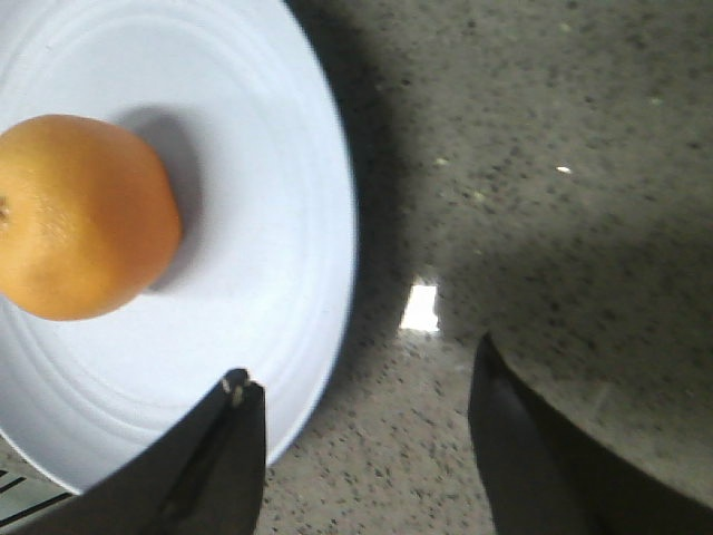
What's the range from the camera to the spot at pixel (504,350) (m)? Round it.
0.18
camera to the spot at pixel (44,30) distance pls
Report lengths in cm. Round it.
24
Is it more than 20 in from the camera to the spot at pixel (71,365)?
nope
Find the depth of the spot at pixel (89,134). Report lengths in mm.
193
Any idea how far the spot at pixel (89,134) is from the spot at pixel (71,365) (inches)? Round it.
5
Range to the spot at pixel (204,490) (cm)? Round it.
8
